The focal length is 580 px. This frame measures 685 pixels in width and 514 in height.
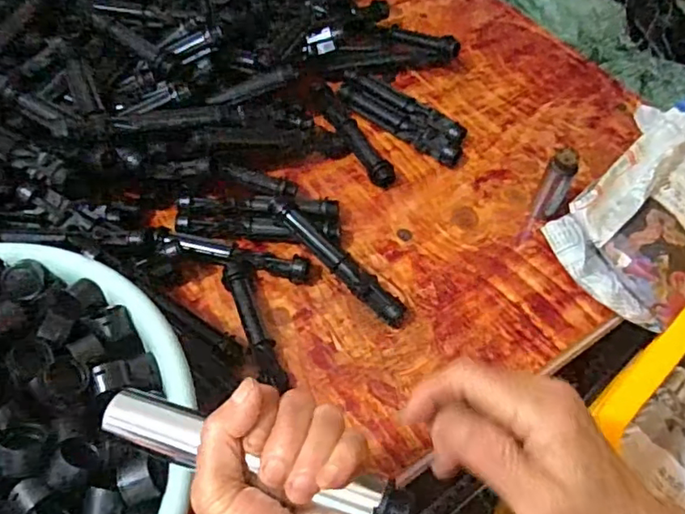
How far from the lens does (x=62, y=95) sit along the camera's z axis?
0.55 meters

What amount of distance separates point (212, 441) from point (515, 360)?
0.945ft

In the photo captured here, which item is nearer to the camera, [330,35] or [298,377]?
[298,377]

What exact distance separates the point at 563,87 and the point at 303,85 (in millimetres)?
281

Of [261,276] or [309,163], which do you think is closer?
[261,276]

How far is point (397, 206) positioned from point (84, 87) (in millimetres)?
308

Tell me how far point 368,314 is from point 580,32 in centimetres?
50.4

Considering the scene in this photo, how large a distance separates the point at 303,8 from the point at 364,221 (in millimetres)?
254

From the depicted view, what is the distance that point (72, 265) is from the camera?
0.41 meters

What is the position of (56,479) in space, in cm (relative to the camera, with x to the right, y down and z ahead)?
(-15.7, 12.2, 31.8)

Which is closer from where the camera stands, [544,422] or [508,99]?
[544,422]

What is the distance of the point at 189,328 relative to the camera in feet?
1.49

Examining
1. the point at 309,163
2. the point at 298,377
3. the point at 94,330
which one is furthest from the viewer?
the point at 309,163

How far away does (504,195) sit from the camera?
1.824 feet

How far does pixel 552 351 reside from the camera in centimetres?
47.2

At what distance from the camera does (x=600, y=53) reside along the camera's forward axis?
730 mm

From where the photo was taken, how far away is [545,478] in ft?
0.78

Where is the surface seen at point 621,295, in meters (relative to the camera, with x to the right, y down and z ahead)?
(0.227, 0.032, 0.477)

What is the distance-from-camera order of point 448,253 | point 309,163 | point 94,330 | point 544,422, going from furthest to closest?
point 309,163 → point 448,253 → point 94,330 → point 544,422

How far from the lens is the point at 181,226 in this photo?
0.51m

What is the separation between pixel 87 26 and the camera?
0.58 meters

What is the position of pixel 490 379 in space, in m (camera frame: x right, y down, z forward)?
(0.064, 0.053, 0.254)

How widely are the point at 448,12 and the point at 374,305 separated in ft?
1.38
